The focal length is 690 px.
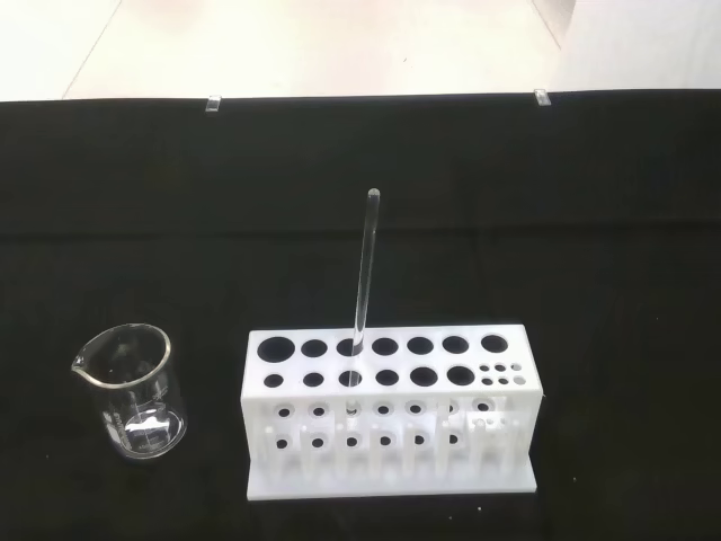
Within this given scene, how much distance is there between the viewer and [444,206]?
84.6 centimetres

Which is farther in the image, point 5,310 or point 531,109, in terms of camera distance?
point 531,109

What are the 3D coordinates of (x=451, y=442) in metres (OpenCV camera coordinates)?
(0.072, 0.141, 0.566)

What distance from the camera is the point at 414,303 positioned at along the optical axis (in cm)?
71.7

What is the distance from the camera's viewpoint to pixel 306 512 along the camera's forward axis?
540mm

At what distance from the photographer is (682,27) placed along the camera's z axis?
1253 mm

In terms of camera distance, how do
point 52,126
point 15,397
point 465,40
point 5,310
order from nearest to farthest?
point 15,397
point 5,310
point 52,126
point 465,40

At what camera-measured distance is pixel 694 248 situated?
0.787 metres

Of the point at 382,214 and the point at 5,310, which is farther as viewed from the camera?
the point at 382,214

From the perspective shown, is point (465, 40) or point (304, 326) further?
point (465, 40)

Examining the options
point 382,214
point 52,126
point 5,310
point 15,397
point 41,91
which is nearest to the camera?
point 15,397

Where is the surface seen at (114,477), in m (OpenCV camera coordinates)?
(-0.202, 0.168, 0.564)

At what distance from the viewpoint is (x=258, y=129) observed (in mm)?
987

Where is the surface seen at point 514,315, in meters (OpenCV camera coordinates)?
(0.154, 0.045, 0.705)

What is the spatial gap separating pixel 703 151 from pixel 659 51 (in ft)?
1.558

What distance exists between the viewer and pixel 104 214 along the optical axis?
0.831 m

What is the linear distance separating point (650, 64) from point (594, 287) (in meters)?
0.816

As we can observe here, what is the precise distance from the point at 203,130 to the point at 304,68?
1.697m

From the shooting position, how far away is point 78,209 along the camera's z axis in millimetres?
841

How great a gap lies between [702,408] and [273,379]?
15.05 inches

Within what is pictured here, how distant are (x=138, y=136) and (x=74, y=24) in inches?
89.47

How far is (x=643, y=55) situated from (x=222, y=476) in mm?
1216

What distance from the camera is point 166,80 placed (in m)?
2.497
